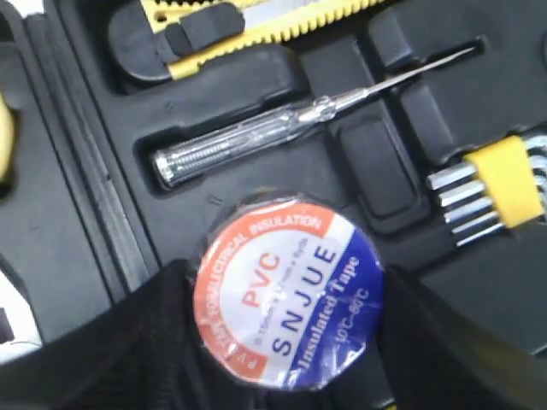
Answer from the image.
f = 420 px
What's the extra depth of the point at column 322, row 225 beyond the point at column 450, row 364? Give it in cm. Tell me briefly.

The point at column 322, row 225 sits 3.3 cm further back.

distance camera the point at column 184, row 308
Give it in cm. Tell me briefly.

The camera is 10.9 cm from the point at column 184, row 308.

Compute the depth of the point at column 185, row 244 in camera coordinates. Give it in cm. Tell me briefly.

It's about 14.3 cm away.

Tell me how far into the scene the point at column 109, row 221 sits, measured from the camera. Give it in cm. Tell me briefly.

It's 13.9 cm away.

Less than 10 cm from the camera: is that where the point at column 33, row 76 is? Write 1 for yes and 0 for no.

0

Judging from the image, how far is the point at column 185, row 244 from the point at column 450, row 364? Give it in cm. Tell me briefly.

I'd say 9.2 cm.

